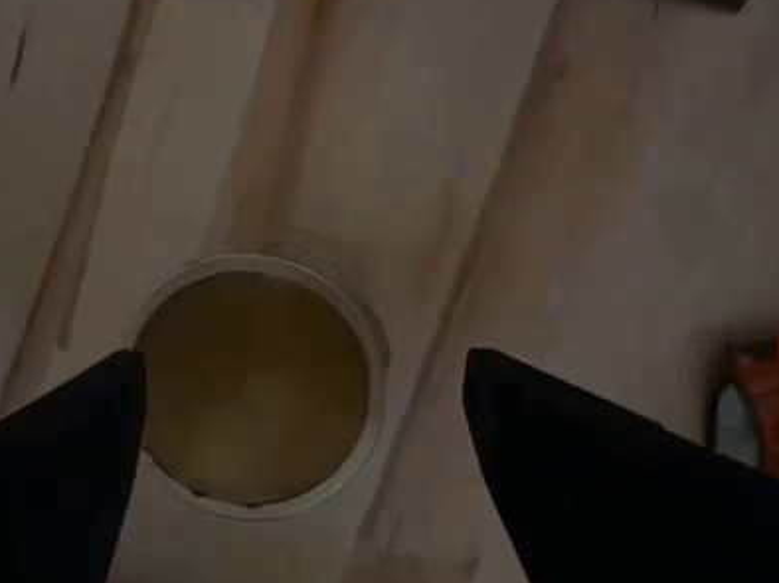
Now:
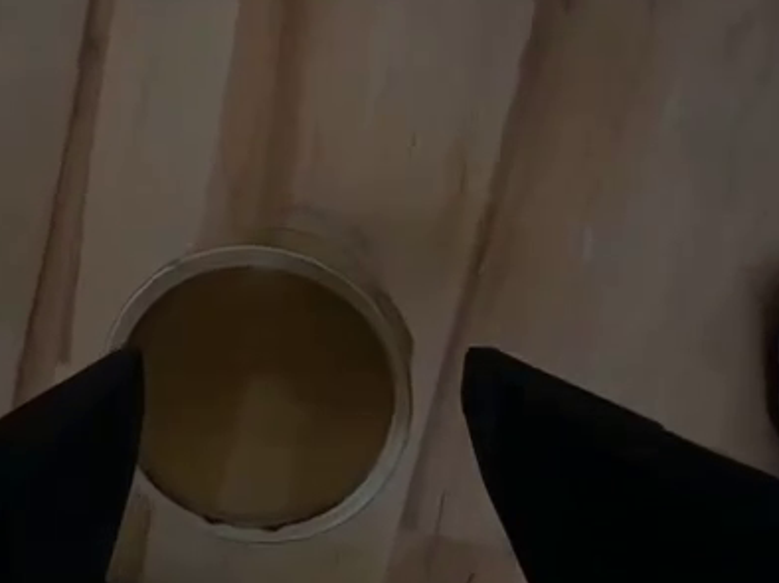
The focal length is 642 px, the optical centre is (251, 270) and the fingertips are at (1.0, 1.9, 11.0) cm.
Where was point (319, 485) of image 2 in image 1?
[297, 471]
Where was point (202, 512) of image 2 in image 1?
[188, 484]
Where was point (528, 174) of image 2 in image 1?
[510, 220]
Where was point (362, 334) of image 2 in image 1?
[349, 344]
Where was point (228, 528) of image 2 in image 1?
[209, 501]
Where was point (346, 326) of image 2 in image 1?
[335, 329]
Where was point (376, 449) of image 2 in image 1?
[351, 444]
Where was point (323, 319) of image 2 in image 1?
[316, 322]
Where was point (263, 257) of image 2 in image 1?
[270, 266]
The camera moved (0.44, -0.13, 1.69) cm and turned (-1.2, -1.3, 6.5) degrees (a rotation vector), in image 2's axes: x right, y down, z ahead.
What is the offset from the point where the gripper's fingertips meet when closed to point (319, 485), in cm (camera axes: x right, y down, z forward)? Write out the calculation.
In image 1: (297, 471)
Lens distortion: small
Without the rotation = (297, 471) rotated by (1.2, 1.3, -6.5) degrees = (333, 450)
Parallax in y = 450 − 485 = -35 px
Pixels from centre = 450 − 270 = 180 px
Depth = (focal length × move down − pixels from centre × move ahead) ÷ parallax = (642 × (-0.13) − 180 × 1.69) ÷ (-35) = (-83.46 − 304.2) ÷ (-35) = -387.66 ÷ (-35) = 11.1 cm
Right of the camera = (x − centre x) × depth ÷ focal length = (319 − 251) × 11.1 ÷ 642 = 1.2 cm
Down from the camera = (y − centre y) × depth ÷ focal length = (485 − 270) × 11.1 ÷ 642 = 3.7 cm
From the fingertips = (right, down, depth) − fingertips = (1.2, 3.7, 11.1) − (1.0, 1.9, 11.0) = (0.2, 1.8, 0.1) cm
Is that point where the fingertips would close? maybe
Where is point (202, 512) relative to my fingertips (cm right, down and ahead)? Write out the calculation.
In image 1: (188, 484)
Lens distortion: small
Without the rotation = (188, 484) rotated by (1.2, 1.3, -6.5) degrees = (227, 474)
Parallax in y = 474 − 512 = -38 px
Pixels from centre = 474 − 270 = 204 px
Depth = (focal length × move down − pixels from centre × move ahead) ÷ parallax = (642 × (-0.13) − 204 × 1.69) ÷ (-38) = (-83.46 − 344.76) ÷ (-38) = -428.22 ÷ (-38) = 11.3 cm
Right of the camera = (x − centre x) × depth ÷ focal length = (202 − 251) × 11.3 ÷ 642 = -0.9 cm
Down from the camera = (y − centre y) × depth ÷ focal length = (512 − 270) × 11.3 ÷ 642 = 4.3 cm
From the fingertips = (right, down, depth) − fingertips = (-0.9, 4.3, 11.3) − (1.0, 1.9, 11.0) = (-1.9, 2.4, 0.3) cm
Is that point where the fingertips would close? no
